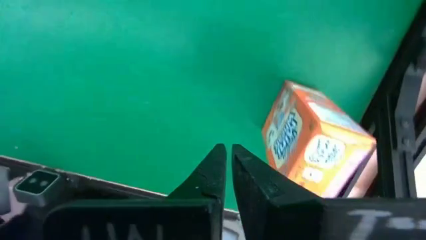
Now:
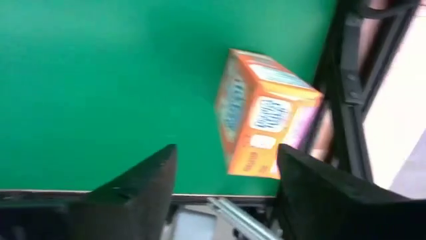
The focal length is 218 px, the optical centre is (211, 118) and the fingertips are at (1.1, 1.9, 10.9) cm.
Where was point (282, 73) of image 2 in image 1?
[337, 113]
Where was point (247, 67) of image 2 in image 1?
[306, 104]
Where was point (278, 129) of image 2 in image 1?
[329, 166]
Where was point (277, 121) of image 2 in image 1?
[329, 159]
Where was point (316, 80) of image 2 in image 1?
[365, 120]
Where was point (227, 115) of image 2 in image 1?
[277, 143]
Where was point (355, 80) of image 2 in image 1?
[409, 128]
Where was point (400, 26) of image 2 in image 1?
out of view
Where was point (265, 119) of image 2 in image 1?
[319, 156]
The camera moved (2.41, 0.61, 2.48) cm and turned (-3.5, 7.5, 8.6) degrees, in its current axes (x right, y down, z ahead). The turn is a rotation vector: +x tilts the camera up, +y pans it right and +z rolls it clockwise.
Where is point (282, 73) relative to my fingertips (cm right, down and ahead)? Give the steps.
Match in image 1: (337, 113)
Lens distortion: small, but the point shifts too little to triangulate reliably
Estimated depth ~ 16.4 cm
Right of the camera = (x - centre x) * depth / focal length = (282 - 211) * 16.4 / 218 = 5.3 cm
Down from the camera = (y - centre y) * depth / focal length = (73 - 118) * 16.4 / 218 = -3.4 cm
From the fingertips = (right, down, depth) - fingertips = (5.3, -3.4, 16.4) - (1.1, 1.9, 10.9) = (4.2, -5.3, 5.5) cm
Between the fingers? no
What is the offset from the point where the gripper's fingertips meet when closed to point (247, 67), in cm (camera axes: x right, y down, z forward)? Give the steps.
Match in image 1: (306, 104)
Lens distortion: small
With the camera's turn undone = (306, 104) rotated by (3.5, -7.5, -8.6) degrees = (270, 80)
Shift in x = 270 - 247 = 23 px
Pixels from centre = 270 - 211 = 59 px
Depth = (focal length * move right - pixels from centre * move ahead) / shift = (218 * 2.41 - 59 * 2.48) / 23 = (525.38 - 146.32) / 23 = 379.06 / 23 = 16.5 cm
Right of the camera = (x - centre x) * depth / focal length = (247 - 211) * 16.5 / 218 = 2.7 cm
Down from the camera = (y - centre y) * depth / focal length = (67 - 118) * 16.5 / 218 = -3.9 cm
From the fingertips = (right, down, depth) - fingertips = (2.7, -3.9, 16.5) - (1.1, 1.9, 10.9) = (1.6, -5.8, 5.6) cm
Between the fingers? no
